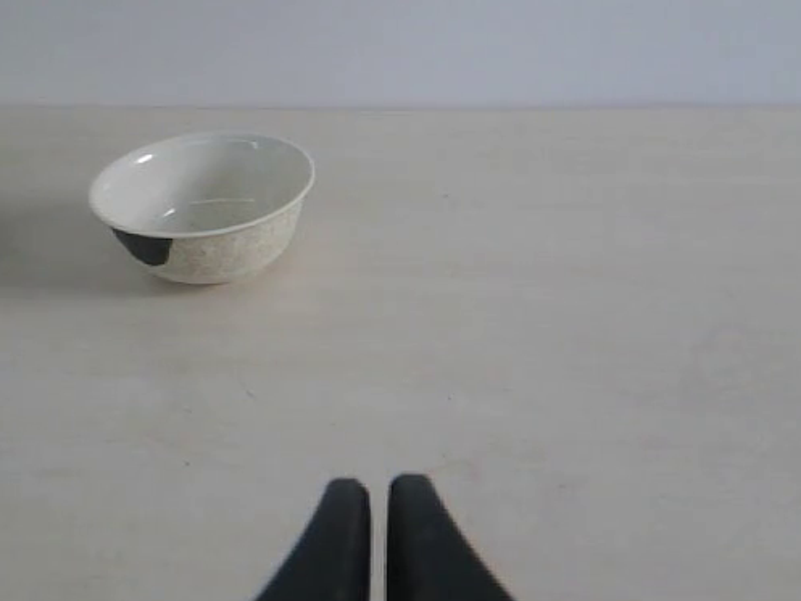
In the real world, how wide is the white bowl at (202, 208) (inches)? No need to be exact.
Roughly 4 inches.
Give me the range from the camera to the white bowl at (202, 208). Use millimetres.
Roughly 502 millimetres.
